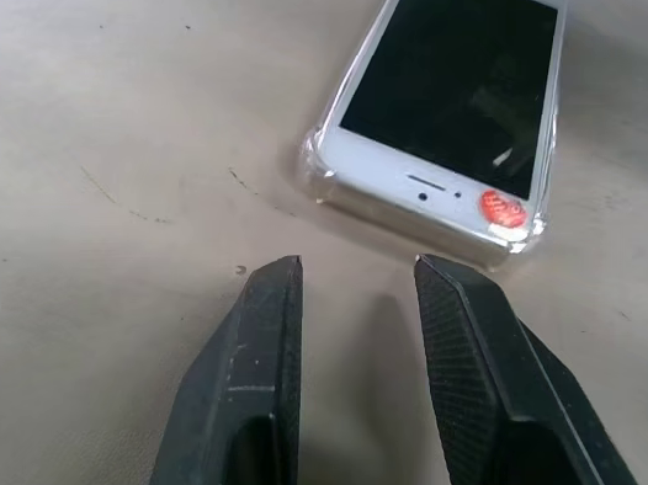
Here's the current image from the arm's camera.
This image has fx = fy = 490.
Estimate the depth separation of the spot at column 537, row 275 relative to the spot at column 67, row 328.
How much farther the spot at column 537, row 275 is than the spot at column 67, row 328 from the camera: 2.6 centimetres.
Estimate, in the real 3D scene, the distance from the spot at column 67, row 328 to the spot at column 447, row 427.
The distance of the spot at column 67, row 328 from the spot at column 447, row 427 is about 7.2 centimetres.
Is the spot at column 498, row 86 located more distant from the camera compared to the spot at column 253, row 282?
Yes.
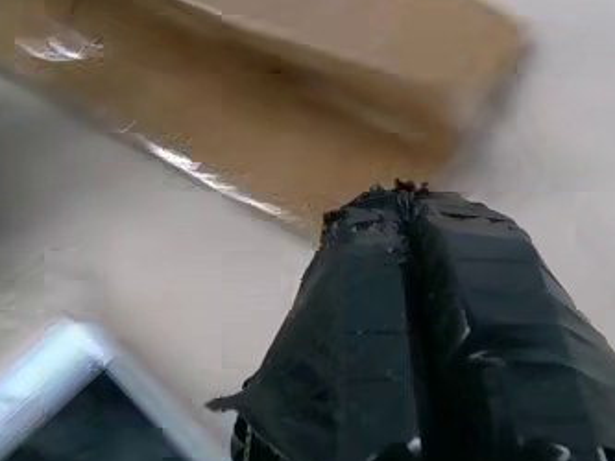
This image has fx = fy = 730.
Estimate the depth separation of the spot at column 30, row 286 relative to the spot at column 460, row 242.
How much farther the spot at column 30, row 286 is than the spot at column 460, row 242 from the camera: 12.2 centimetres.
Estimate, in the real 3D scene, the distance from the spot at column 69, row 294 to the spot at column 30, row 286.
The distance of the spot at column 69, row 294 from the spot at column 30, row 286 is about 1.0 centimetres.
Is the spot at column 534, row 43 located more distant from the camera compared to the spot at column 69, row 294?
Yes.
